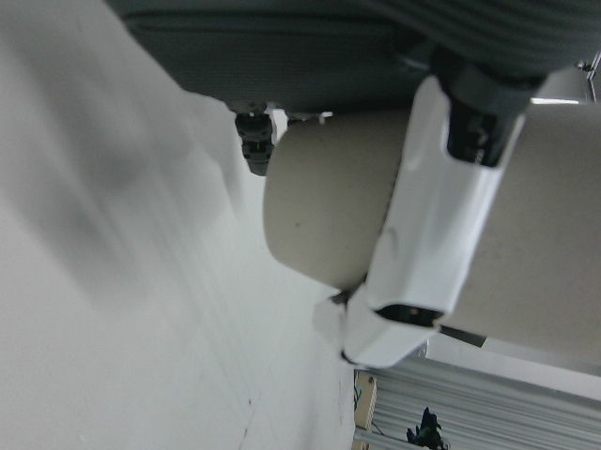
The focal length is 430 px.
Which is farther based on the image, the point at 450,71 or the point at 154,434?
the point at 154,434

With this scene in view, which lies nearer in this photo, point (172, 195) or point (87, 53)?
point (87, 53)

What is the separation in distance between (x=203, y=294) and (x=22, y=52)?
6.93 inches

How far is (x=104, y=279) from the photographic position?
7.50 inches

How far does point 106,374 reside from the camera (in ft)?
0.666

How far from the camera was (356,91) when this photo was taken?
9.0cm

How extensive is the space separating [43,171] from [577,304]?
0.162 meters

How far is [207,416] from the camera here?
0.314 meters

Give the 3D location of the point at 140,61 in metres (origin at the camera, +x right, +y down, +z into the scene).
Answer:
(-0.069, -0.070, 0.186)

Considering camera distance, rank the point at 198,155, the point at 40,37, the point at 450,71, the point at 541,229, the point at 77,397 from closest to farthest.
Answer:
the point at 450,71, the point at 541,229, the point at 40,37, the point at 77,397, the point at 198,155

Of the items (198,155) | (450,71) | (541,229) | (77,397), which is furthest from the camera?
(198,155)

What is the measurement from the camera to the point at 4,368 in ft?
0.493

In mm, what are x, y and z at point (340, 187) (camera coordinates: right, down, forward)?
(9, -9, 105)

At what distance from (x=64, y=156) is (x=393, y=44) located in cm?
13.1

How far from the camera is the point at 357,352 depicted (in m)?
0.101

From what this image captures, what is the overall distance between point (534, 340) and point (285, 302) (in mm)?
362

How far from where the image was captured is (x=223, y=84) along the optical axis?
0.299ft

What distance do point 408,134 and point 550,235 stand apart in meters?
0.038

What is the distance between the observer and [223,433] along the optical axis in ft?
1.147

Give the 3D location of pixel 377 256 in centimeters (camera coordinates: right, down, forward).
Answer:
(1.5, 0.7, 8.7)

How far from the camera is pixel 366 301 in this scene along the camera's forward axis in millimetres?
91

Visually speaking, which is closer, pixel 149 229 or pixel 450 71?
pixel 450 71
